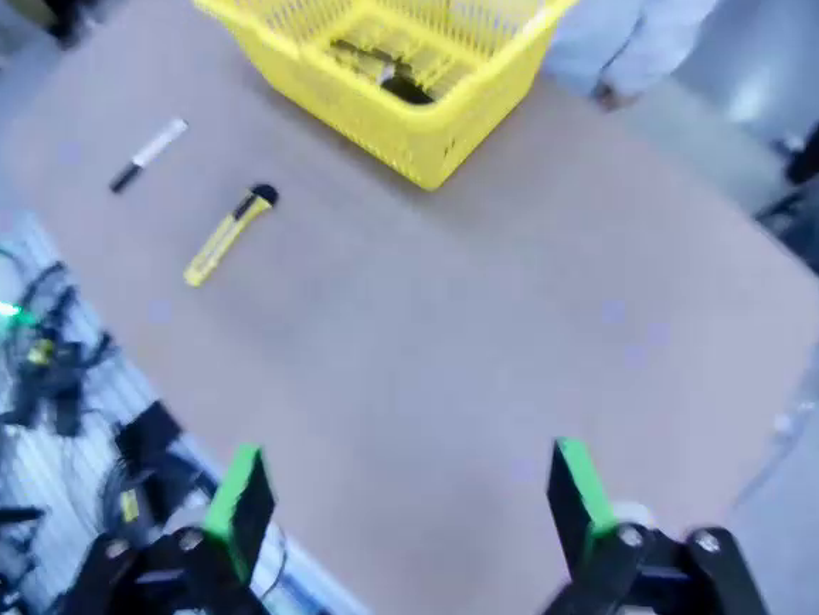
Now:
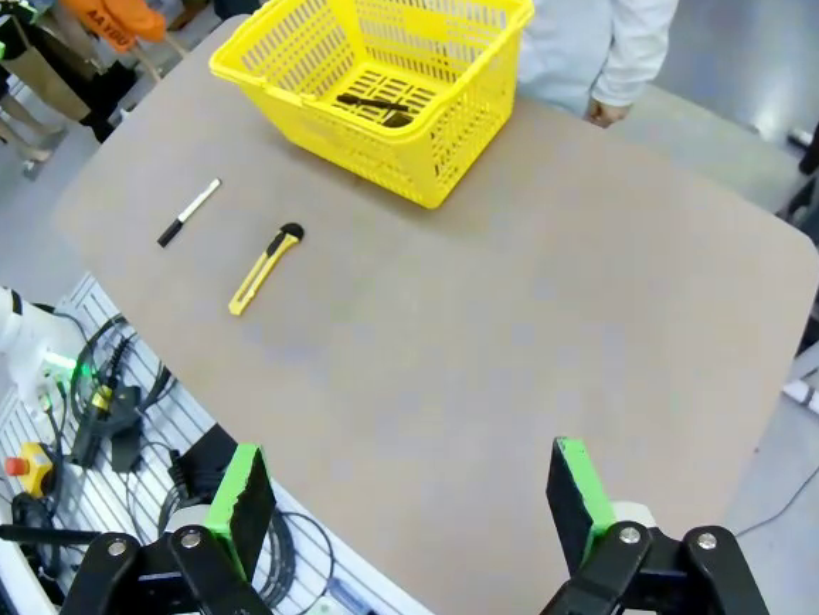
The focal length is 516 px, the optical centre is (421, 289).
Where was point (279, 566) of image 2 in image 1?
hidden
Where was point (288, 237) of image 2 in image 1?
[259, 200]
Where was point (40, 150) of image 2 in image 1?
[0, 57]
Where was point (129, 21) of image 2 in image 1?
out of view
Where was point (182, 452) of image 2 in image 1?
[124, 424]
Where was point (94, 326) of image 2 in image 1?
[35, 268]
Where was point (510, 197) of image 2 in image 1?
[518, 189]
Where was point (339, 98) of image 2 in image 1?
[333, 45]
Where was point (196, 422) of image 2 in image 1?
[139, 392]
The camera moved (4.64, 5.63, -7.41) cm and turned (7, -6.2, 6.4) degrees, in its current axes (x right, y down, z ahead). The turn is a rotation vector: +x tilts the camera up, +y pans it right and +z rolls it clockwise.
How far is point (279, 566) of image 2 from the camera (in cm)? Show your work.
Same point in image 1: hidden, so can't triangulate
Depth by eye ≈ 62.3 cm
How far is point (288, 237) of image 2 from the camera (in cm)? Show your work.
Same point in image 1: (259, 200)
Lens distortion: small
With the camera's turn undone = (259, 200) rotated by (-7, 6.2, -6.4) degrees = (315, 280)
Parallax in y = 280 - 237 = 43 px
Pixels from centre = 280 - 289 = -9 px
Depth = (focal length · move down - pixels from centre · move ahead) / parallax = (516 · 5.63 - (-9) · (-7.41)) / 43 = (2905.08 - 66.69) / 43 = 2838.39 / 43 = 66.0 cm
